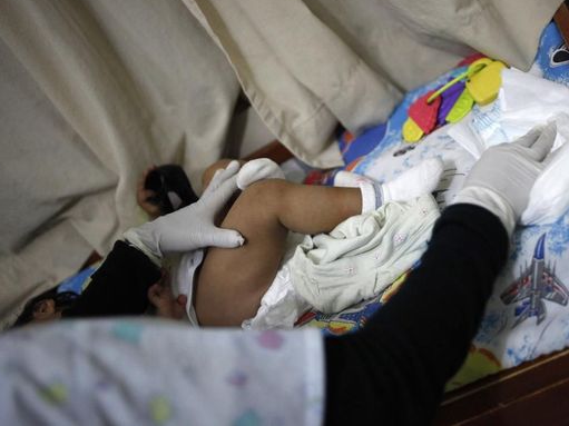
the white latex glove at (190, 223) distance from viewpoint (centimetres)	88.1
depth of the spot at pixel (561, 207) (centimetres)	67.5
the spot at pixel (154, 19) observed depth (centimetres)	102.2
